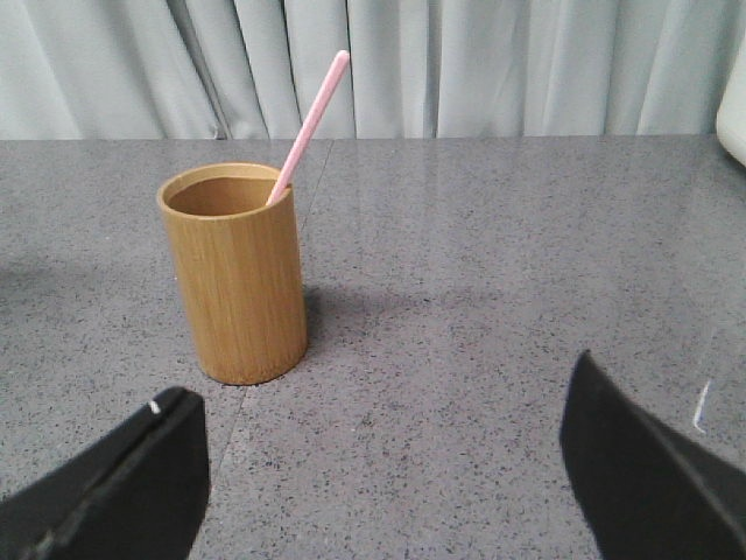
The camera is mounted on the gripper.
Q: Moving forward 16 centimetres along where it's aimed, does the hand stay short of the pink chopstick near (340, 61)? Yes or no?
A: yes
Q: how far forward along the gripper's axis is the cup relative to the finger tips
Roughly is fine. Say it as you would aloud.
A: twenty-two centimetres
Q: To point the jaws dead-on at the pink chopstick, how much should they move horizontally and vertically in the gripper's frame? Roughly is fine. Say it as you would aloud.
A: left by two centimetres, then up by seven centimetres
Q: Verify: TCP axis passes within 4.3 centimetres of the cup. Yes or no?
A: no
